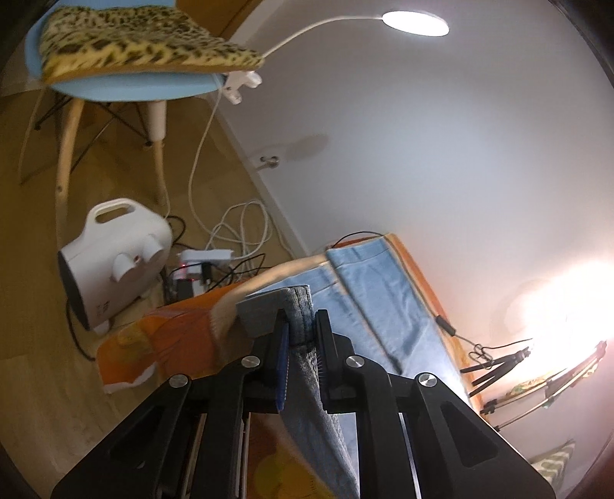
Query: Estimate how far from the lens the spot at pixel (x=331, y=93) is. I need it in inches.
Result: 24.5
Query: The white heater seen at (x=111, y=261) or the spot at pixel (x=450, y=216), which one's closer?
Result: white heater seen at (x=111, y=261)
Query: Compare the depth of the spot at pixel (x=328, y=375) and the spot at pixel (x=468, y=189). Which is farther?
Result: spot at pixel (x=468, y=189)
